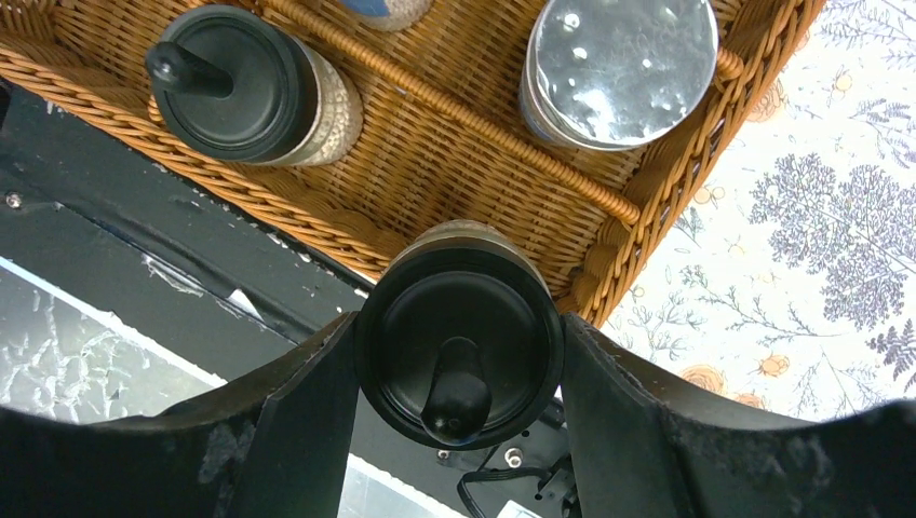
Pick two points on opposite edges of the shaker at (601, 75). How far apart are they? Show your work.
True span ≈ 5.9 cm
Edges: (523, 75), (712, 75)
Span in pixels = 712 - 523 = 189 px
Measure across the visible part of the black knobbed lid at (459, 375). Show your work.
True span ≈ 5.3 cm
Edges: (456, 247), (461, 449)
Span in pixels = √((461 - 456)² + (449 - 247)²) = 202 px
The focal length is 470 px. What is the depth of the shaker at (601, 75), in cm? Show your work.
Depth = focal length · true span / span in pixels = 470 · 5.9 / 189 = 14.7 cm
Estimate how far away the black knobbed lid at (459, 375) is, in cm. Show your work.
Depth = focal length · true span / span in pixels = 470 · 5.3 / 202 = 12.3 cm
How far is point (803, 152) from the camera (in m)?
0.301
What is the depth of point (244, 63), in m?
0.185
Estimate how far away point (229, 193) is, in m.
0.255
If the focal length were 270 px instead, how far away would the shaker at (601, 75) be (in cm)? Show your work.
Depth = focal length · true span / span in pixels = 270 · 5.9 / 189 = 8.4 cm
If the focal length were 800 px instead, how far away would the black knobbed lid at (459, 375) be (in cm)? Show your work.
Depth = focal length · true span / span in pixels = 800 · 5.3 / 202 = 21.0 cm
